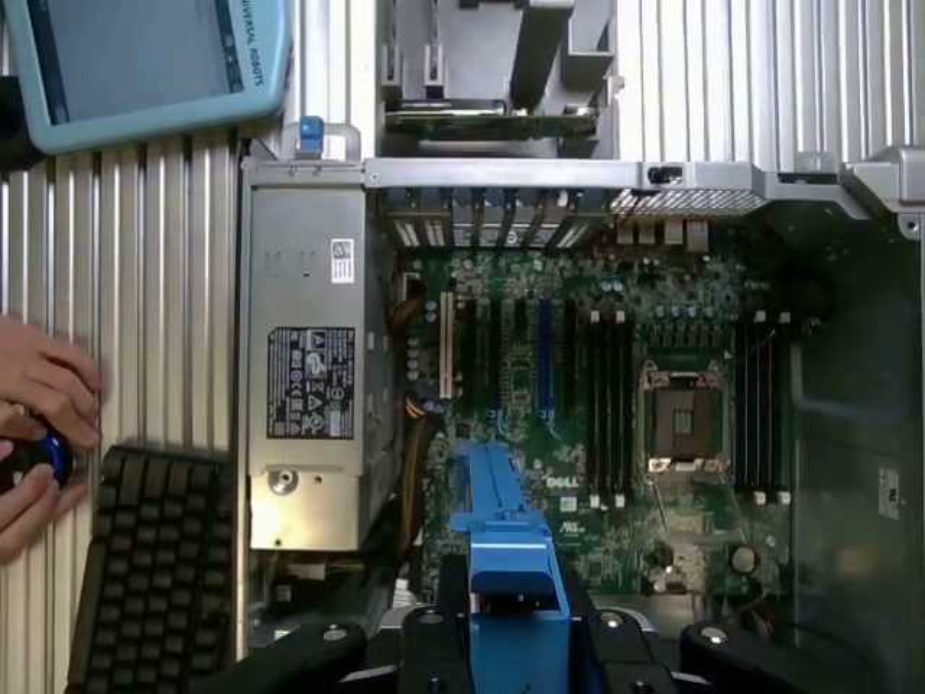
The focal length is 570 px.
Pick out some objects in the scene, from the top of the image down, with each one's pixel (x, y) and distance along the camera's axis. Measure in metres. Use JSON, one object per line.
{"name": "grey metal bracket", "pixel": [434, 57], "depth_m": 0.475}
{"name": "grey metal bracket", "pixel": [392, 67], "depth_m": 0.471}
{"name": "grey metal bracket", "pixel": [578, 70], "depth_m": 0.473}
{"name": "light blue tablet", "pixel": [93, 74], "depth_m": 0.467}
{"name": "green motherboard", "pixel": [639, 395], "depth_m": 0.474}
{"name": "black keyboard", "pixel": [155, 609], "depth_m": 0.458}

